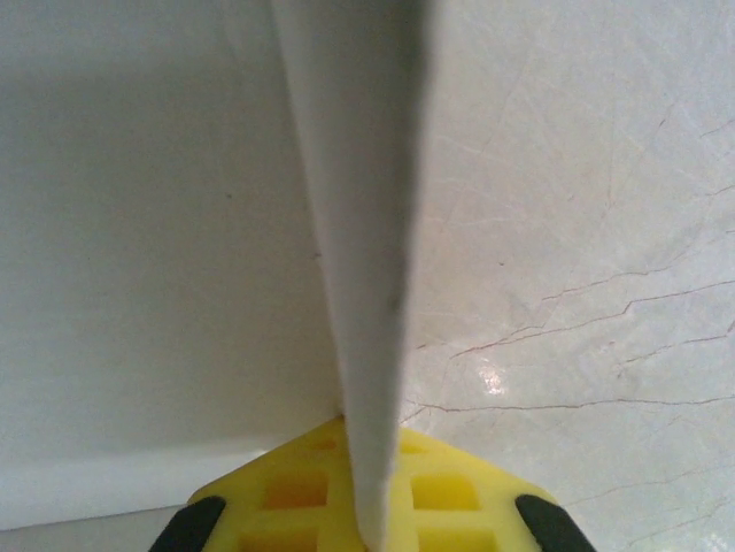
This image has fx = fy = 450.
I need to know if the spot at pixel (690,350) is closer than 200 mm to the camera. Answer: yep
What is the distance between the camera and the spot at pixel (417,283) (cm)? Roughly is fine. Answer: 11 cm from the camera.
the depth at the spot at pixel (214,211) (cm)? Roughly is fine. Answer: The camera is 10 cm from the spot at pixel (214,211).
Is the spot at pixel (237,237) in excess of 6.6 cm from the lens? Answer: yep
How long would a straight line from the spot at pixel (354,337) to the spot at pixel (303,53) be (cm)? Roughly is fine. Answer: It's about 7 cm.
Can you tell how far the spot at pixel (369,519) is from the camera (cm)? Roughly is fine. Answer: 6 cm from the camera.
